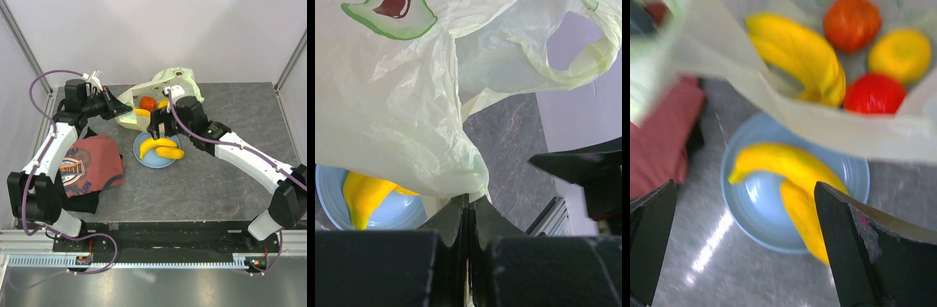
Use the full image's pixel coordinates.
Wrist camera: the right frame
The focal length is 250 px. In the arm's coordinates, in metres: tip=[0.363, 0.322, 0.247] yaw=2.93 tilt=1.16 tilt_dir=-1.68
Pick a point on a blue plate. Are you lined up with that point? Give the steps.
Blue plate: pixel (759, 236)
Where the gripper would land, going straight down: (783, 210)
Error right in the picture ~ -0.031 m
Error up in the picture ~ -0.034 m
Picture right, in the arm's axes = (cos(yaw), sin(yaw)) = (cos(2.93), sin(2.93)) = (-0.978, 0.210)
Picture up, in the arm's axes = (-sin(yaw), cos(yaw)) = (-0.210, -0.978)
Move = error right * picture right + error up * picture up = -0.031 * (-0.978, 0.210) + (-0.034) * (-0.210, -0.978) = (0.037, 0.027) m
Target = tip + move = (0.363, 0.322) + (0.037, 0.027) = (0.400, 0.349) m
Length of the move = sqrt(0.037**2 + 0.027**2) = 0.046 m
Lined up (within 0.02 m)? 0.046 >= 0.02, so no
